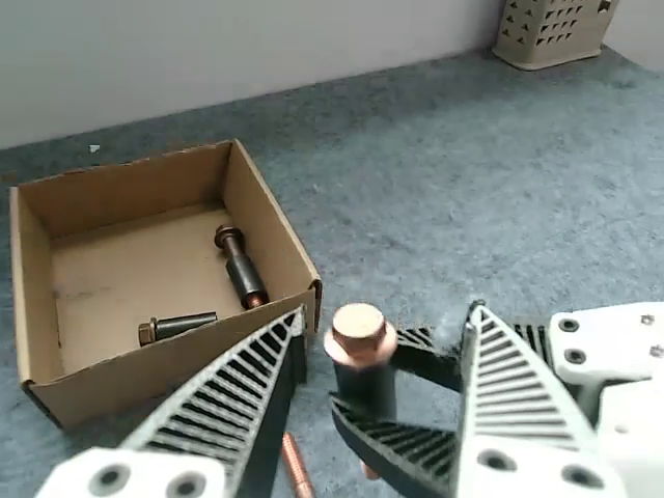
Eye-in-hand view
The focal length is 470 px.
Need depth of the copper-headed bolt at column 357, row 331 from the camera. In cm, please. 12.8
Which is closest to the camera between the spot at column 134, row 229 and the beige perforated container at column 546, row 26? spot at column 134, row 229
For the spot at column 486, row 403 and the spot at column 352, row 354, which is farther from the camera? spot at column 352, row 354
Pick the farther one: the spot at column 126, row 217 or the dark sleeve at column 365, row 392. spot at column 126, row 217
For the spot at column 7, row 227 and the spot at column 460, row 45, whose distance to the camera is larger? spot at column 460, row 45
